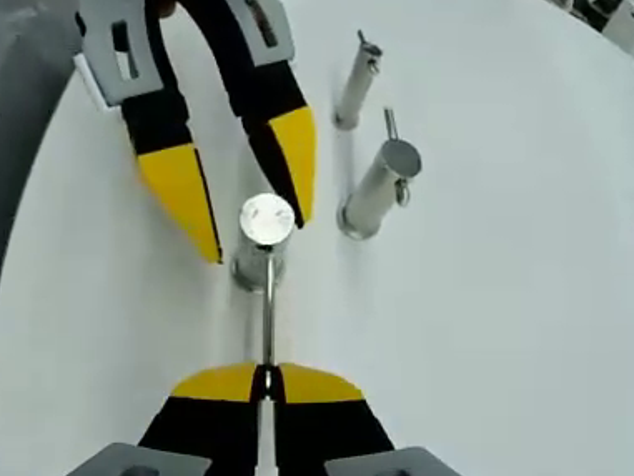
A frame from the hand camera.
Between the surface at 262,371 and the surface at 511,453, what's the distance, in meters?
0.180 meters
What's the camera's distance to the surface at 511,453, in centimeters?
16.6 centimeters
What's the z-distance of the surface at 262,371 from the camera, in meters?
0.110 meters
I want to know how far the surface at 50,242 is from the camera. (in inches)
6.2 inches
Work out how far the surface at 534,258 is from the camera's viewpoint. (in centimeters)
22.0 centimeters
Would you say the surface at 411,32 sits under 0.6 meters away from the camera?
yes
